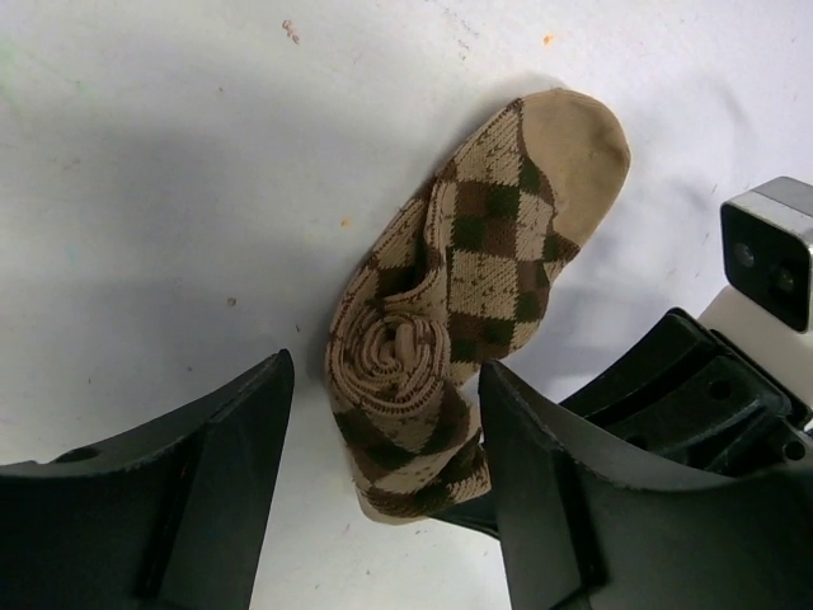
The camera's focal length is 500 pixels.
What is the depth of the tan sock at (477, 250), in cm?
18.2
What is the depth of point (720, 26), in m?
0.267
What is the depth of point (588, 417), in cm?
19.0
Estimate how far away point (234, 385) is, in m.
0.114
